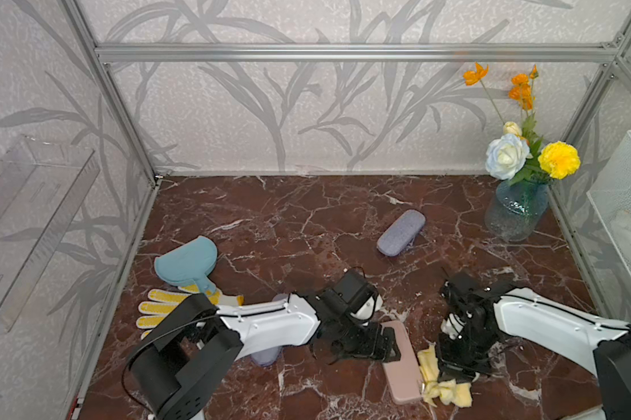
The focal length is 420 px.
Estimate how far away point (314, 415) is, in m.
0.818
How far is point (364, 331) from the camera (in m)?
0.785
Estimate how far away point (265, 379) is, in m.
0.865
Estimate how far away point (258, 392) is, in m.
0.845
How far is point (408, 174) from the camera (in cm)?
125.6
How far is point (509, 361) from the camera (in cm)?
88.6
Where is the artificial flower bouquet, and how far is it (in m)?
(536, 165), 0.862 m
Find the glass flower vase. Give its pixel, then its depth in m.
(515, 208), 1.009 m
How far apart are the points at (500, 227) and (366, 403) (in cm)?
57.8
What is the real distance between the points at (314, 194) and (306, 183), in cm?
4.8
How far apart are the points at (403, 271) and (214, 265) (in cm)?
46.1
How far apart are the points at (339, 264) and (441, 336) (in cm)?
32.8
